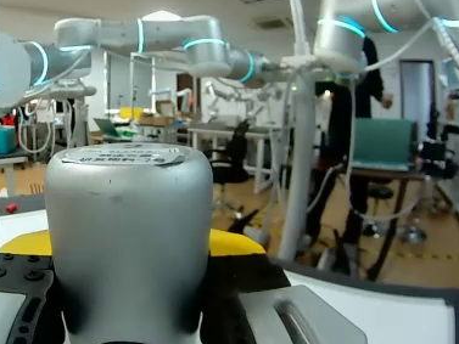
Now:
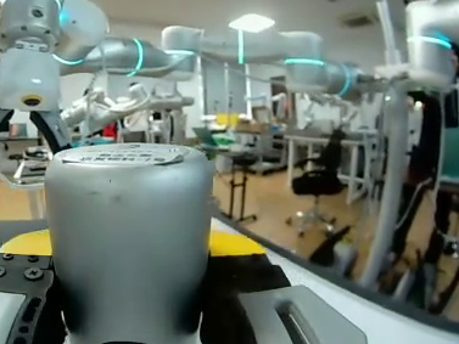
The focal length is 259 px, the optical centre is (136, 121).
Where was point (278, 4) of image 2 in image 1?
[188, 0]
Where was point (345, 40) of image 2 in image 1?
[256, 39]
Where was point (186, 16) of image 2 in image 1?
[97, 9]
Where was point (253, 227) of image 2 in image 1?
hidden
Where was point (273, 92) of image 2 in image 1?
[178, 87]
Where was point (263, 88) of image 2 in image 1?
[168, 83]
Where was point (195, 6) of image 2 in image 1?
out of view
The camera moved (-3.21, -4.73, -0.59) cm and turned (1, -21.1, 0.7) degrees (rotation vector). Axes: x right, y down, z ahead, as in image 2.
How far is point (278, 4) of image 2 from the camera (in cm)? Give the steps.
In image 1: (188, 0)
Lens distortion: too large to triangulate
Depth by eye ≈ 305.6 cm
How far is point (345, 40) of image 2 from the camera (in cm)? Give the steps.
In image 1: (256, 39)
Lens distortion: too large to triangulate
Depth by eye ≈ 338.5 cm
